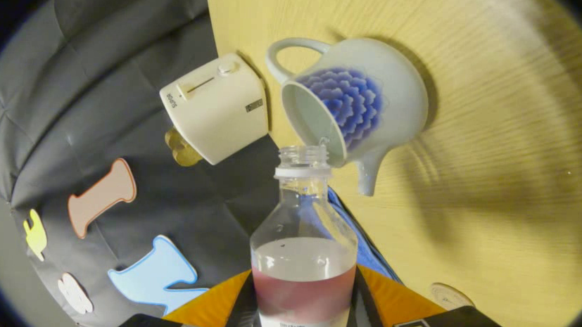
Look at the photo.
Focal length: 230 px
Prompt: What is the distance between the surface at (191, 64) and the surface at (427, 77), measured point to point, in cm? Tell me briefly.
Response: Approximately 55.5 cm.

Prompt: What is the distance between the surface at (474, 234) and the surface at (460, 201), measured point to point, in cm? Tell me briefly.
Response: Approximately 4.2 cm.

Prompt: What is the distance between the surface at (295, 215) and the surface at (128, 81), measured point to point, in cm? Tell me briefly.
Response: Approximately 54.4 cm.

